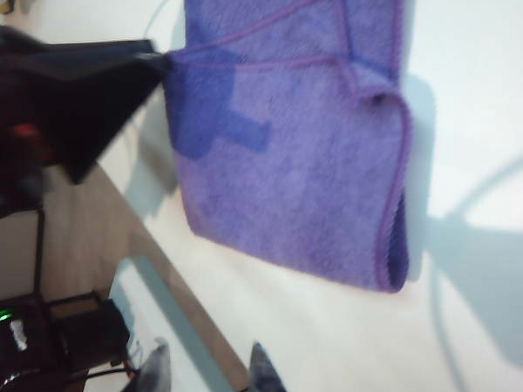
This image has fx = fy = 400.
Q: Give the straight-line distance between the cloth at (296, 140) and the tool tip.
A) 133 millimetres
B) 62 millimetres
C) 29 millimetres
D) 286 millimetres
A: A) 133 millimetres
